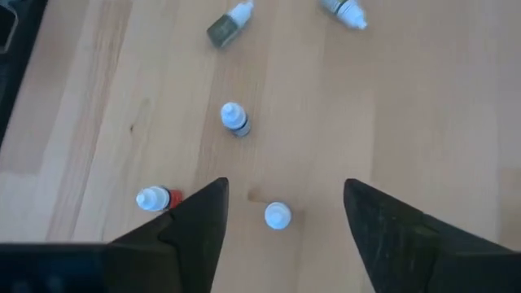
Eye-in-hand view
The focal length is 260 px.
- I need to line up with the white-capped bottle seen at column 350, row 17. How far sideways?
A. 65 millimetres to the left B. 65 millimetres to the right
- B
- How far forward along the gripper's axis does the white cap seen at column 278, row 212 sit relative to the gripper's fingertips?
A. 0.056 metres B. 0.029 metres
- A
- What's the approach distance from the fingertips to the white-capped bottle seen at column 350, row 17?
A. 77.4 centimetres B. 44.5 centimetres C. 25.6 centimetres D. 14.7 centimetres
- D
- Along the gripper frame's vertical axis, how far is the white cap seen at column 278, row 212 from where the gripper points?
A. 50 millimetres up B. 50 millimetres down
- B
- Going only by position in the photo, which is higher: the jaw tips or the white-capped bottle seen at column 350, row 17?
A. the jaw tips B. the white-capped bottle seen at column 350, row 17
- B
